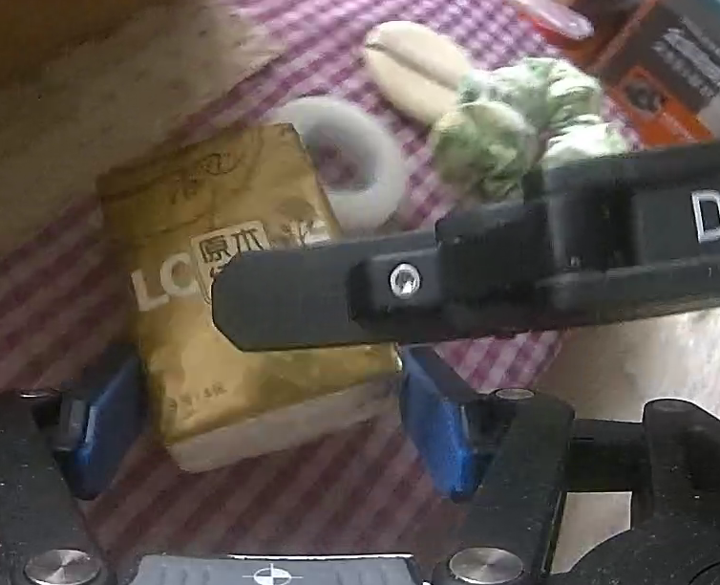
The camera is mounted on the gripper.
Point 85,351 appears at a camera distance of 16.7 cm.
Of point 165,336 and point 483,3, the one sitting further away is point 483,3.
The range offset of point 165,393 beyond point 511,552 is 6.6 cm.
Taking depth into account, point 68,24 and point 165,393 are 11.7 cm apart.
